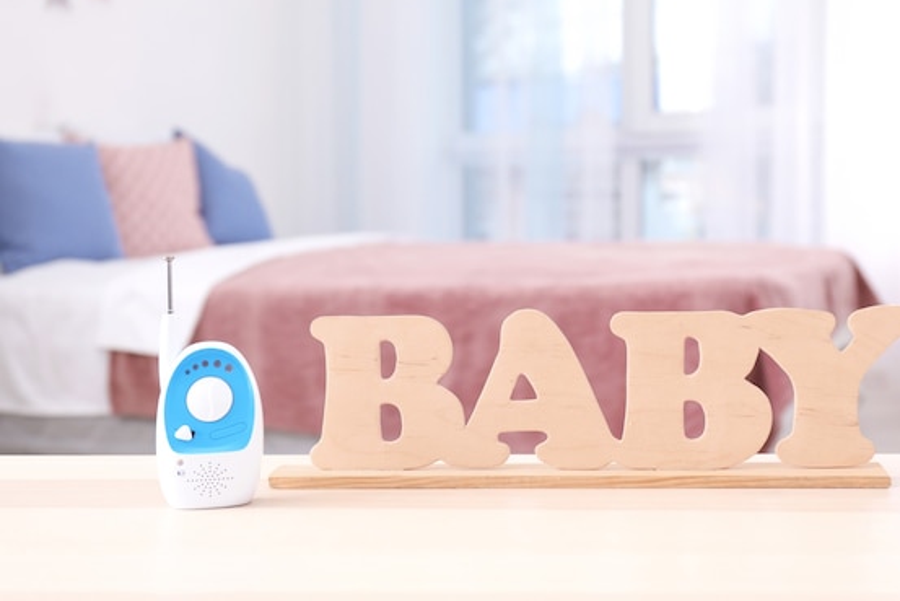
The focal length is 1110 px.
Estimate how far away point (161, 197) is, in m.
2.963
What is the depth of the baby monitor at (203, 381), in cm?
81.0
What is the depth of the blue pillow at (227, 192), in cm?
326.8
